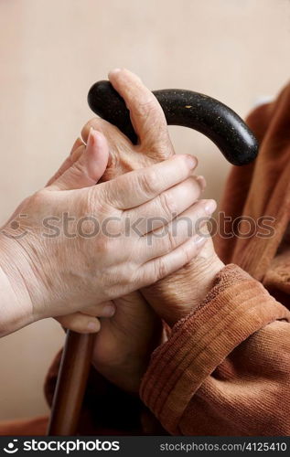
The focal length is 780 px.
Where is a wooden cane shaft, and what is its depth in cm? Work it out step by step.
Position in the image: (70, 384)
Edge pixels: (60, 435), (81, 334)
Size in pixels = √((81 - 60)² + (435 - 334)²) = 103 px
True size ≈ 8.4 cm
Depth = focal length · true size / size in pixels = 780 · 8.4 / 103 = 63.6 cm
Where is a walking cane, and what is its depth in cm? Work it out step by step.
Position in the image: (119, 116)
Edge pixels: (48, 431), (196, 94)
Size in pixels = √((196 - 48)² + (431 - 94)²) = 368 px
True size ≈ 27.8 cm
Depth = focal length · true size / size in pixels = 780 · 27.8 / 368 = 58.9 cm
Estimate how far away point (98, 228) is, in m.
0.561
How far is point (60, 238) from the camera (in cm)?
56.6
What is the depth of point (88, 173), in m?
0.584
